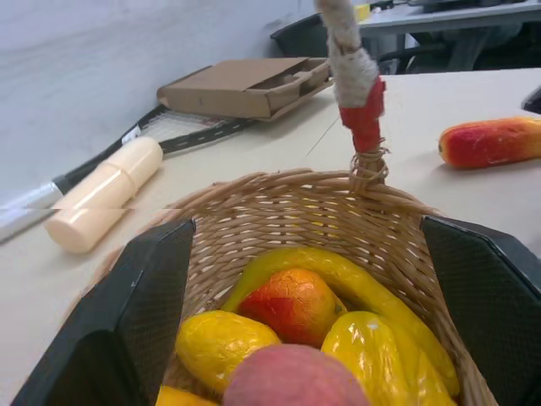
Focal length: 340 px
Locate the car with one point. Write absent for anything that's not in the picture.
absent
Do you have the cream cylinder in sight?
Yes.
I'd like the distance from the camera to the spot at pixel x=106, y=244.
Depth: 0.397 m.
